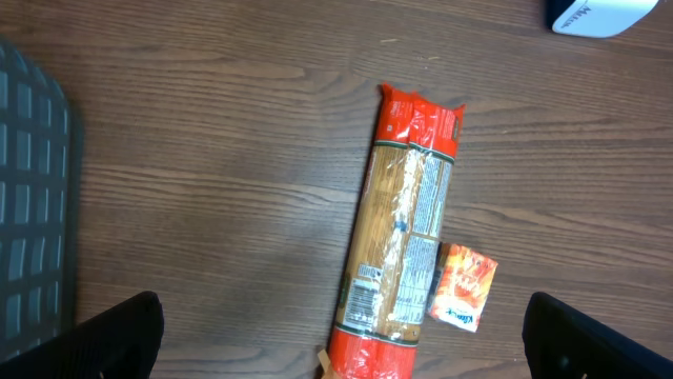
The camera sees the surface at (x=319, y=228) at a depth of 347 mm.
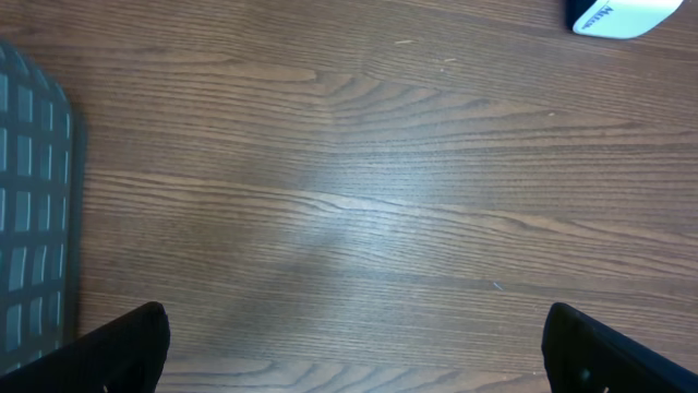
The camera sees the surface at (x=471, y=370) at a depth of 354 mm.
